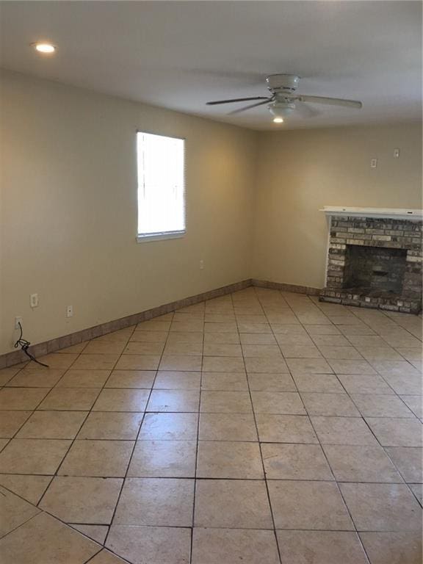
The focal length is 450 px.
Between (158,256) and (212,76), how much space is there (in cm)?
224

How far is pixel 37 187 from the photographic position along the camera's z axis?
3607mm

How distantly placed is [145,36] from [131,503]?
7.89 ft

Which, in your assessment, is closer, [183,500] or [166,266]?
[183,500]

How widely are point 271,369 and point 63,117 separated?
8.96ft

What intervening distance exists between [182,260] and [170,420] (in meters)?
2.79

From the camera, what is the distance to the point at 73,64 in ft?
10.0

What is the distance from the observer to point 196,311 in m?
5.37

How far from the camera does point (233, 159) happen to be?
20.0 feet

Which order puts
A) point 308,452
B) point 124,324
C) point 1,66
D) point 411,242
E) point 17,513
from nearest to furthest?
point 17,513 < point 308,452 < point 1,66 < point 124,324 < point 411,242

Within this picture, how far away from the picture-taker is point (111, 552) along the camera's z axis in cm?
182

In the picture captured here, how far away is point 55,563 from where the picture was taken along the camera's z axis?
1.75 meters

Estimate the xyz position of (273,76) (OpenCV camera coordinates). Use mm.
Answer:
(441, -1457, 3172)

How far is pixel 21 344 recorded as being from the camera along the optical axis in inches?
144

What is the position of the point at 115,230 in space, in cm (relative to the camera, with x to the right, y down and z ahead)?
(-95, -51, 443)

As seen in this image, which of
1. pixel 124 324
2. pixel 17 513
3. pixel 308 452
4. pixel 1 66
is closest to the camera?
pixel 17 513

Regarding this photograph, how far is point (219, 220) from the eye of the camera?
6004 mm

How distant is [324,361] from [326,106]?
243 cm

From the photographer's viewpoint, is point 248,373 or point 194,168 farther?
point 194,168

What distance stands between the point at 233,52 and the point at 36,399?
260cm

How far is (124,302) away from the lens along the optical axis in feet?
15.3

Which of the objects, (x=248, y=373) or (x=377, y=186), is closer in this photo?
(x=248, y=373)

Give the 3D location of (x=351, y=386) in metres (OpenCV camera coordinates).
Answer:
(1.08, 0.80, 3.44)
